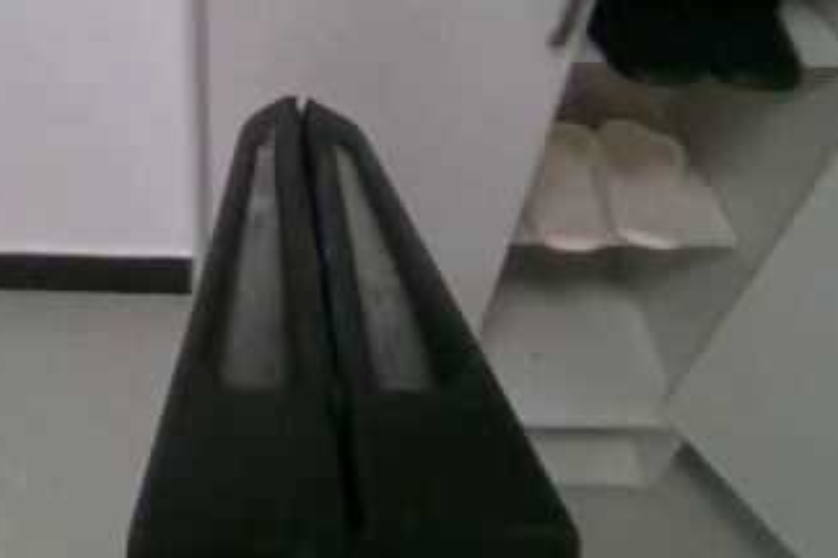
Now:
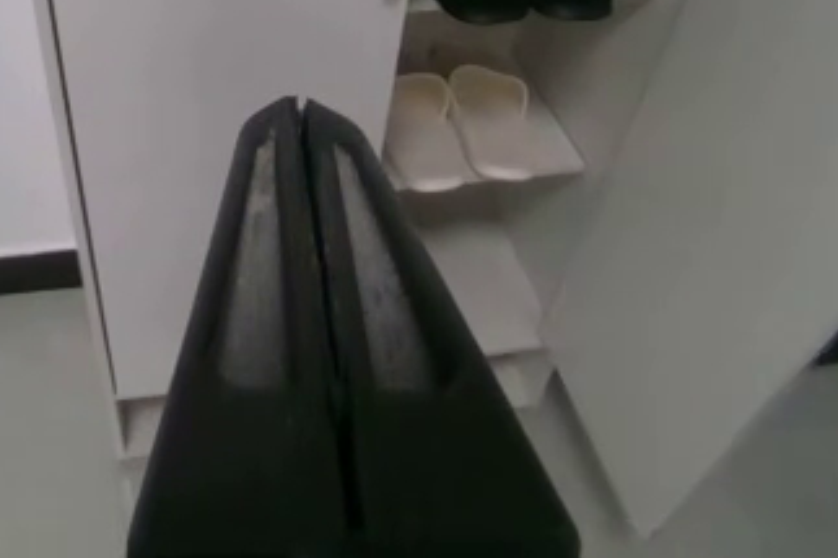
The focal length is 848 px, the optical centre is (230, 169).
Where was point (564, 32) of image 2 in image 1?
[738, 99]
